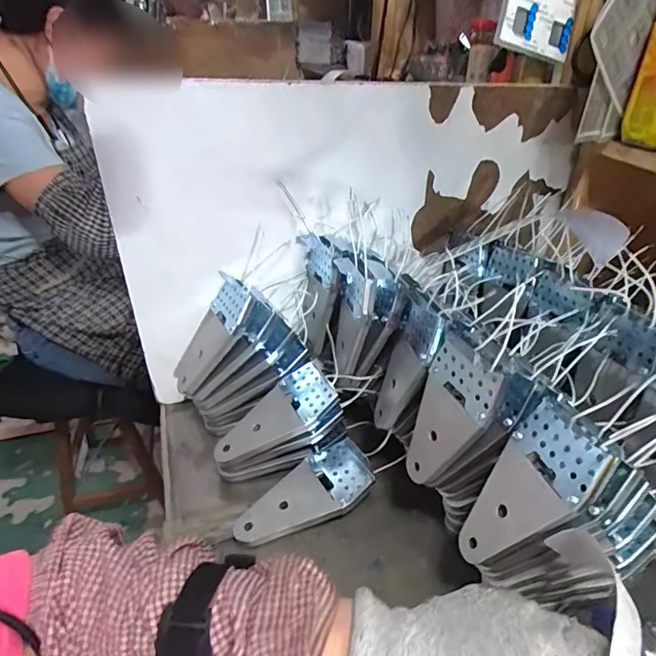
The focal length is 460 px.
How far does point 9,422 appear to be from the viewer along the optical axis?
1611 millimetres

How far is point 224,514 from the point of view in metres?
0.448

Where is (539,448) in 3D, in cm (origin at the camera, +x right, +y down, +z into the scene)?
(15.1, 8.6, 32.0)

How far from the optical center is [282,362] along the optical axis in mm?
528

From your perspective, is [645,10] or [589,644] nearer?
[589,644]

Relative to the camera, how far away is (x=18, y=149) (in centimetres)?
80.8

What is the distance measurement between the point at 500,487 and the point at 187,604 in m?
0.226

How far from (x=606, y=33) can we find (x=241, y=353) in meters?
0.475

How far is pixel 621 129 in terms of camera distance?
0.496 m

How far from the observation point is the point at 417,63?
0.839 metres

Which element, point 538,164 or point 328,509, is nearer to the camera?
point 328,509

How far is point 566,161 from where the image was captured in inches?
22.18

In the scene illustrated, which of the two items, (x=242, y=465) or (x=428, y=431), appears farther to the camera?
(x=242, y=465)

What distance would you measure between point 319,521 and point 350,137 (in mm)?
374

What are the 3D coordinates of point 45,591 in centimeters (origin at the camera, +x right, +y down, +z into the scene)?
(-16.4, 15.3, 27.5)

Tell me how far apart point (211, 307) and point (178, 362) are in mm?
80

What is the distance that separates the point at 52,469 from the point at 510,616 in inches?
60.37

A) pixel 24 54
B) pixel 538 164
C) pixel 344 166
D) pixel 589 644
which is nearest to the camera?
pixel 589 644

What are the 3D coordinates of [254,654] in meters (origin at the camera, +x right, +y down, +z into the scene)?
(-0.039, 0.177, 0.250)

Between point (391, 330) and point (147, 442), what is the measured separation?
113.8 centimetres

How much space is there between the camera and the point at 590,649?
23.9 cm

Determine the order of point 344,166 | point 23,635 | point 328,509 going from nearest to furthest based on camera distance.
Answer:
1. point 23,635
2. point 328,509
3. point 344,166

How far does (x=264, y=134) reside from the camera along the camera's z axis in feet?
1.515
